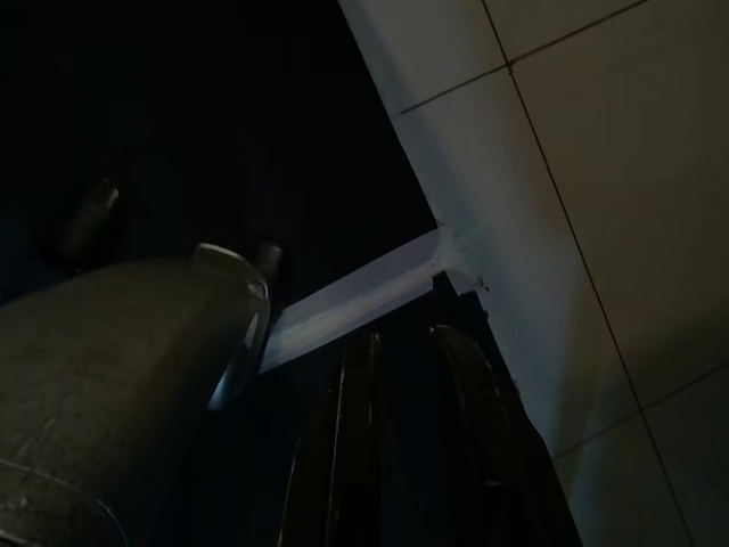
1. What's the camera's distance to pixel (x=351, y=308) in m? No need to be exact.
0.65 metres
2. Which lies at the greater depth: pixel (x=685, y=292) or pixel (x=378, y=287)?
pixel (x=685, y=292)
3. Let me know the depth of pixel (x=433, y=196). Use m. No need to be exact.
0.65 metres
